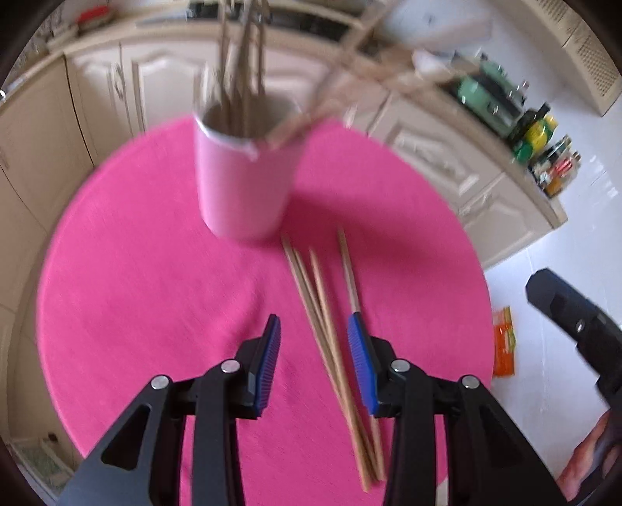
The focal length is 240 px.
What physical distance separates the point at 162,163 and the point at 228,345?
0.21 metres

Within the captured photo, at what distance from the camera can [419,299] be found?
0.807ft

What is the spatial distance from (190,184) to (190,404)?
219mm

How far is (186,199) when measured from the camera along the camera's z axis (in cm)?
21.0

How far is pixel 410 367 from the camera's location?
0.244 feet

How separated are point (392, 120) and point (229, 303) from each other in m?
0.56

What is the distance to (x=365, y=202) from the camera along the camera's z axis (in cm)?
28.2

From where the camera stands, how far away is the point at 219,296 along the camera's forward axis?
0.18m

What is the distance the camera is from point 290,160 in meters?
0.14

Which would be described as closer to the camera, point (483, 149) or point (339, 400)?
point (339, 400)

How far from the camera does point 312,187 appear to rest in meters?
0.27

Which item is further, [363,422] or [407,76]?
[407,76]

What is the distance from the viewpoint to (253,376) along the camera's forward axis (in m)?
0.07

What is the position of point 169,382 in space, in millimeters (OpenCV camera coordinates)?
(-49, 42, 63)

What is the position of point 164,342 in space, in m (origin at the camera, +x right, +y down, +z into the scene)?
(-0.115, 0.064, 0.152)

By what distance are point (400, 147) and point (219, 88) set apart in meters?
0.55

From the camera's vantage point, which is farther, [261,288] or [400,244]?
[400,244]

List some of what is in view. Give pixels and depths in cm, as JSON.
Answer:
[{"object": "round pink tablecloth", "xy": [136, 292], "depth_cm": 15.9}, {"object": "pink cup", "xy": [241, 183], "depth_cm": 14.2}]
